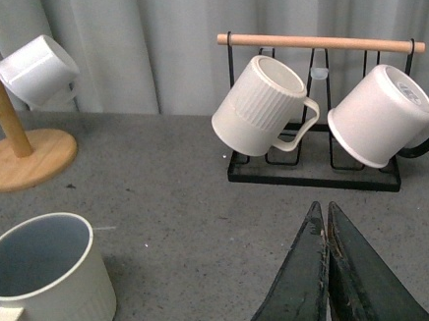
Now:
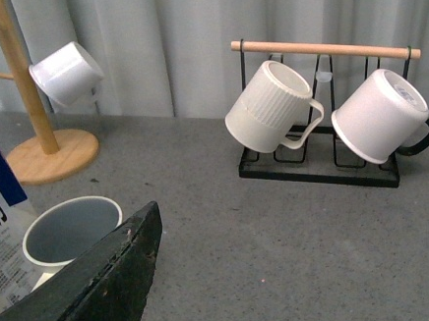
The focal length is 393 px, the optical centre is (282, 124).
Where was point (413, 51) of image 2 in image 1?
[417, 45]
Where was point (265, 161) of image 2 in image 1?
[256, 163]
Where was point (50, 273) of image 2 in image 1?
[7, 307]
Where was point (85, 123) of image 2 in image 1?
[62, 121]
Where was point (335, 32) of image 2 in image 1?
[330, 23]
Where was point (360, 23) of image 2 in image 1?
[358, 12]
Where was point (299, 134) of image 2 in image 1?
[293, 134]
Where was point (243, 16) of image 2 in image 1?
[231, 5]
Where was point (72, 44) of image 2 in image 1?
[42, 38]
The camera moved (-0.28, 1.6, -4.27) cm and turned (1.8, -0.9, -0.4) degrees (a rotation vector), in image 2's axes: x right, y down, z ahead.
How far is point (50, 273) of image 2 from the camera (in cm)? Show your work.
Match in image 1: (7, 307)
Lens distortion: small
With the camera's turn undone = (7, 307) rotated by (-1.8, 0.9, 0.4) degrees = (11, 318)
Shift in y = 318 − 273 = 45 px
Pixels from centre = 318 − 124 = 194 px
Depth = (focal length × move down − pixels from centre × move ahead) / shift = (393 × 1.6 − 194 × (-4.27)) / 45 = (628.8 − (-828.38)) / 45 = 1457.18 / 45 = 32.4 cm
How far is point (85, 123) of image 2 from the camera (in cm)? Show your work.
Match in image 1: (62, 121)
Lens distortion: small
With the camera's turn undone = (62, 121) rotated by (-1.8, 0.9, 0.4) degrees = (70, 132)
Shift in x = 70 − 85 = -15 px
Pixels from centre = 70 − 282 = -212 px
Depth = (focal length × move right − pixels from centre × move ahead) / shift = (393 × (-0.28) − (-212) × (-4.27)) / (-15) = (-110.04 − 905.24) / (-15) = -1015.28 / (-15) = 67.7 cm
